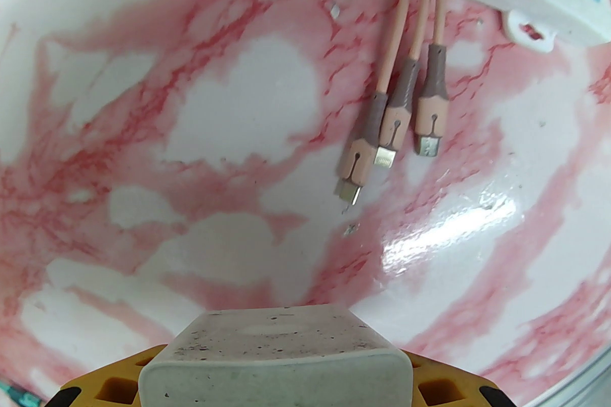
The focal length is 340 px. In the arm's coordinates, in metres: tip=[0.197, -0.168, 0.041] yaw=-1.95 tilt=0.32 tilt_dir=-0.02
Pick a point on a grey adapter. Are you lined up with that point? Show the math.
Grey adapter: at (277, 342)
Where the gripper would land: (259, 355)
Gap right in the picture ≈ 0.007 m
Gap up in the picture ≈ 0.019 m
Picture right, in the arm's axes = (cos(yaw), sin(yaw)) = (cos(-1.95), sin(-1.95)) = (-0.370, -0.929)
Picture up, in the arm's axes = (-sin(yaw), cos(yaw)) = (0.929, -0.370)
Move = gap right × picture right + gap up × picture up = 0.007 × (-0.370, -0.929) + 0.019 × (0.929, -0.370) = (0.015, -0.014) m
Goal = tip + move = (0.197, -0.168) + (0.015, -0.014) = (0.212, -0.182) m
Length of the move = √(0.015² + (-0.014)²) = 0.021 m
Lined up (within 0.02 m)? 0.021 ≥ 0.02, so no
